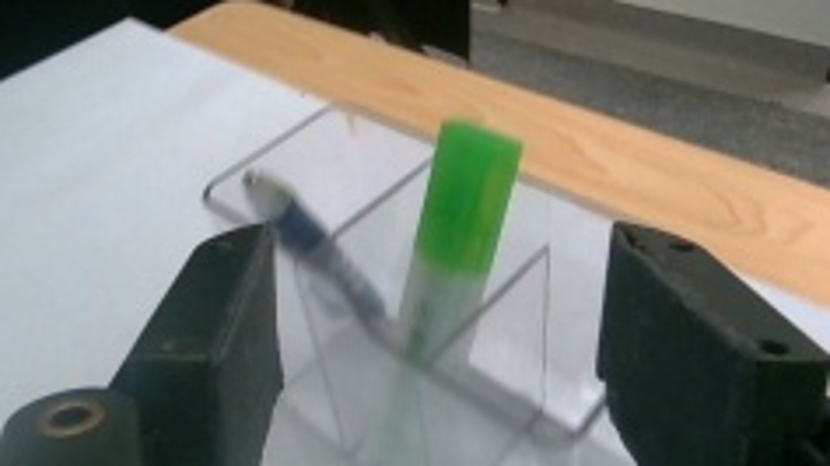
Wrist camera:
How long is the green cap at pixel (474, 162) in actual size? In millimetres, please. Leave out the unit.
39
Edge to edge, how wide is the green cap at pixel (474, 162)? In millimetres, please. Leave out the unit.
22
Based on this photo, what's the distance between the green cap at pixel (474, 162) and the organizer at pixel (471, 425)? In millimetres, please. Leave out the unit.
70
